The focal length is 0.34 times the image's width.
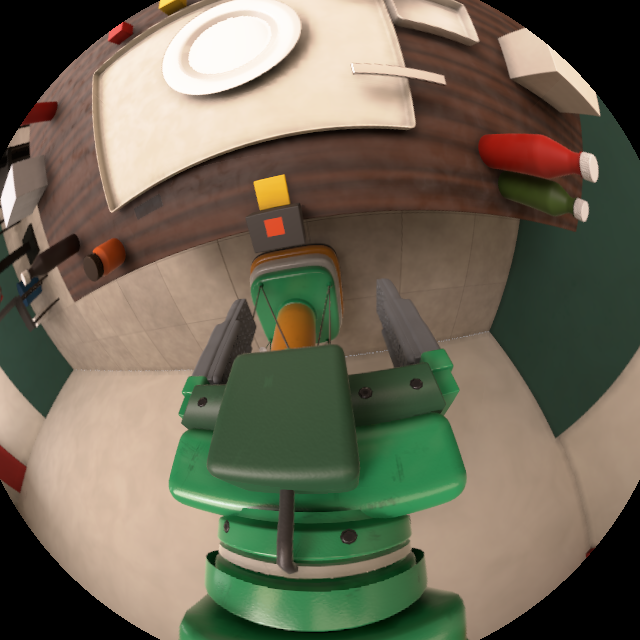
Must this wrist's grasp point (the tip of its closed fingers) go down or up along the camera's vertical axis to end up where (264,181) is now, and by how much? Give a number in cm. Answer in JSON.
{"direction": "up", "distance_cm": 19.8}

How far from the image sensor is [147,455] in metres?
1.006

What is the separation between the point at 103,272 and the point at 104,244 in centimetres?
6.0

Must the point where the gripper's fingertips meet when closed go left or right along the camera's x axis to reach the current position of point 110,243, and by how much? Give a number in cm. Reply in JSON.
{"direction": "left", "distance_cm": 42.3}

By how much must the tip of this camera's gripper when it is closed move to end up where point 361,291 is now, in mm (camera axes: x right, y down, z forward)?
(254, -159, 1108)

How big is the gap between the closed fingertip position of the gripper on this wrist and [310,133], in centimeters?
27.2

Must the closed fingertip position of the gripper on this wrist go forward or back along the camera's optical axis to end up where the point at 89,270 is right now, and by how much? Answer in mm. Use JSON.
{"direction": "forward", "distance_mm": 81}

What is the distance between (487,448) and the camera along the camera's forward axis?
0.818 meters

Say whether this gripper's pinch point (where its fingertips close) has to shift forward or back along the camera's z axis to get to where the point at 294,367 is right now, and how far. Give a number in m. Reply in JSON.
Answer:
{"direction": "back", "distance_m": 0.106}

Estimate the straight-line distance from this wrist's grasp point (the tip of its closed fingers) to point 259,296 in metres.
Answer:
0.812

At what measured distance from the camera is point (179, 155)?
0.225 meters

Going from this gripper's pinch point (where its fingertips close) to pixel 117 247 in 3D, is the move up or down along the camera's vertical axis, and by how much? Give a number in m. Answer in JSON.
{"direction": "up", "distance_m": 0.138}

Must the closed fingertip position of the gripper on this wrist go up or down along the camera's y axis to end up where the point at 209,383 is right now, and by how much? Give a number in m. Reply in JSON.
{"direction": "down", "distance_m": 0.043}

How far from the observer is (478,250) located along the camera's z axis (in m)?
1.080

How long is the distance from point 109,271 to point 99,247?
56mm

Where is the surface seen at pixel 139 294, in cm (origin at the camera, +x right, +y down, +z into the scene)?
(-133.7, -18.9, 119.6)

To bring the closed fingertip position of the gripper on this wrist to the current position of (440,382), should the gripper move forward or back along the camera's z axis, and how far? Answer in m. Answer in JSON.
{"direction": "back", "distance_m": 0.083}

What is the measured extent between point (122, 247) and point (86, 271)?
0.097 m

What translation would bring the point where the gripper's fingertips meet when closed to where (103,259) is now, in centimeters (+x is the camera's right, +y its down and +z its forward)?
(-41.6, -10.6, 9.7)

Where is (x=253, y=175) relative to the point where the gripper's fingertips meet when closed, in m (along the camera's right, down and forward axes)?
(-0.097, -0.210, 0.111)
